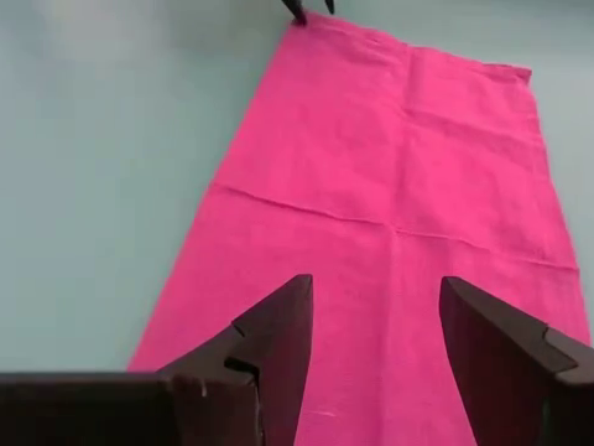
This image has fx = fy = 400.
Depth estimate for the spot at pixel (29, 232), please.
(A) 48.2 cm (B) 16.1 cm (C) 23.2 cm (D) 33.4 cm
C

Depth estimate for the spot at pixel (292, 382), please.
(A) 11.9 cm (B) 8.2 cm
B

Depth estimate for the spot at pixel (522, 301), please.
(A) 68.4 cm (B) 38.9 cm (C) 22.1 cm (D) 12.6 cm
C

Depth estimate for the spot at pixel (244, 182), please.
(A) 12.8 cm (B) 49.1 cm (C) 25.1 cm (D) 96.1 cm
C

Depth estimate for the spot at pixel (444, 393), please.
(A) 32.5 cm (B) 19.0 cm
B

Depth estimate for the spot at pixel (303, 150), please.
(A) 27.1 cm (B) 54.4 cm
A

